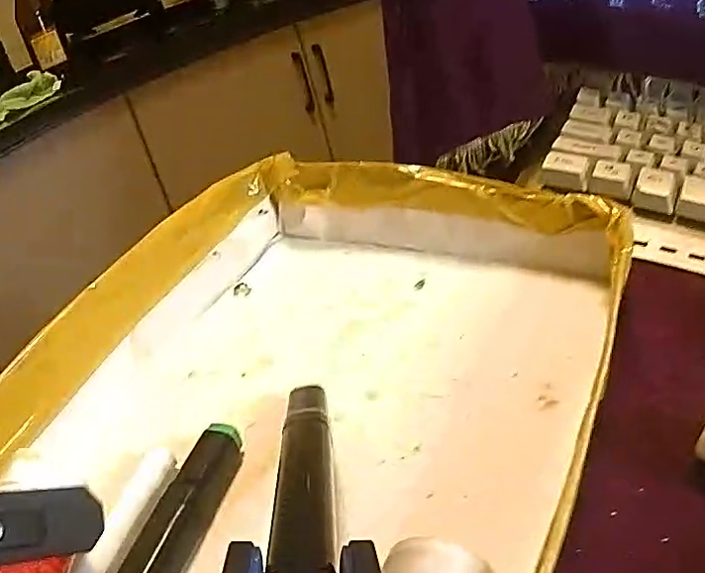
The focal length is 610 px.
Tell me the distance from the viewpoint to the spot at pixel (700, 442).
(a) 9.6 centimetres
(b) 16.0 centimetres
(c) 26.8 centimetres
b
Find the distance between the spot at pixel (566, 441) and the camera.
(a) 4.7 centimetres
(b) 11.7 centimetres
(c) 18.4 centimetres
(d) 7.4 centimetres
c
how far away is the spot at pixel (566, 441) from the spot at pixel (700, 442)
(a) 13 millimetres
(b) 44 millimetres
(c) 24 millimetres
b
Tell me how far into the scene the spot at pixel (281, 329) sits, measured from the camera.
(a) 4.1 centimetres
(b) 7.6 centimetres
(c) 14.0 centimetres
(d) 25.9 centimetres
d
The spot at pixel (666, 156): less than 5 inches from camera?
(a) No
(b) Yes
a
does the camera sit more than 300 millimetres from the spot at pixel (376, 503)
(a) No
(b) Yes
a
